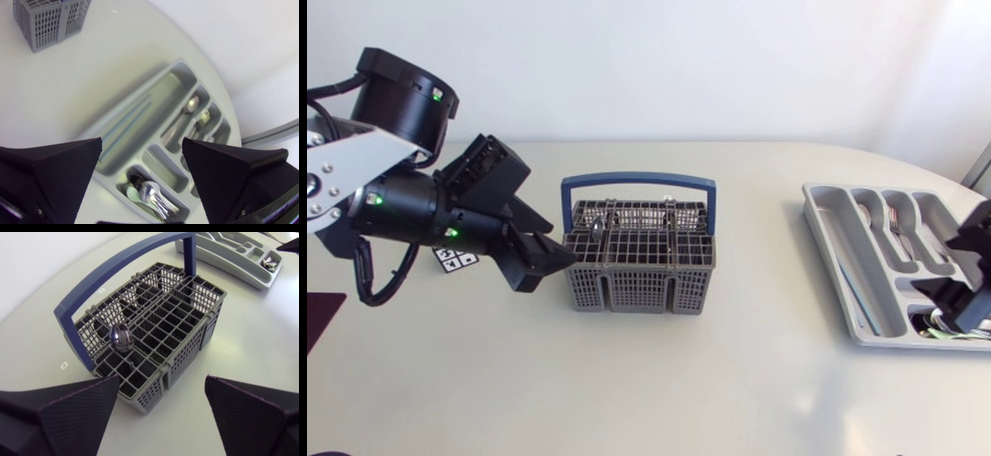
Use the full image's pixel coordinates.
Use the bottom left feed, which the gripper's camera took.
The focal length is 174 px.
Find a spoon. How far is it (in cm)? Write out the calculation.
Location: (121, 336)
Endpoints: (111, 341), (132, 334)
Size in the image = √((132 - 111)² + (341 - 334)²) = 22 px
Actual size ≈ 2.6 cm
Distance = focal length · actual size / size in the image = 174 · 2.6 / 22 = 20.6 cm
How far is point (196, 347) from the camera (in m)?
0.284
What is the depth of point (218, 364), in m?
0.318
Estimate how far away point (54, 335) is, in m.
0.379
